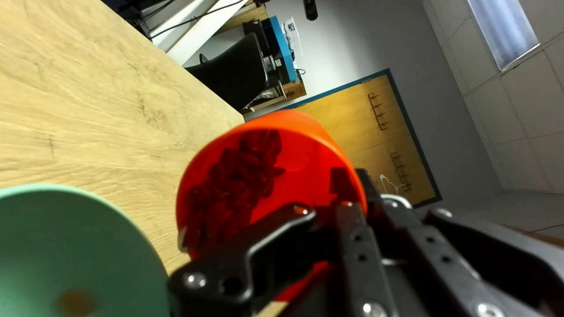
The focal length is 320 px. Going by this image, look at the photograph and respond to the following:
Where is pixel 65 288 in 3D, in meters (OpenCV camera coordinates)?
(-0.120, 0.072, 0.178)

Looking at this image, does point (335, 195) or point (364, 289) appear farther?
point (335, 195)

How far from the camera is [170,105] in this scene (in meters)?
0.47

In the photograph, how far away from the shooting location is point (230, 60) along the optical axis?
5.666ft

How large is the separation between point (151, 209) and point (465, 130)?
406.1 centimetres

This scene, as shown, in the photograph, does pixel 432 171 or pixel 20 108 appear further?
pixel 432 171

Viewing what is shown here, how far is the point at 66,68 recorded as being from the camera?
280 mm

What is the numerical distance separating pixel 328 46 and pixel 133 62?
12.660ft

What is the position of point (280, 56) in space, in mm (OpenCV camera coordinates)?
(-47, -1077, 3422)

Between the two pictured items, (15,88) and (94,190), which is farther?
(94,190)

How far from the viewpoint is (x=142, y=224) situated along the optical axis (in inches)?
11.86

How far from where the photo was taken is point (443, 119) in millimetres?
3748

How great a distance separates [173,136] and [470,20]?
3.69 m

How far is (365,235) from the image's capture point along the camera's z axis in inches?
3.88

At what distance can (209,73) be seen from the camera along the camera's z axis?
1711 mm

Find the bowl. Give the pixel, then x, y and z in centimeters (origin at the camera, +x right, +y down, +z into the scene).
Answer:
(79,237), at (-10.7, 4.2, 17.0)

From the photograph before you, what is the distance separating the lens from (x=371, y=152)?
3750 millimetres

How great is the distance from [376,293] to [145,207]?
0.29m
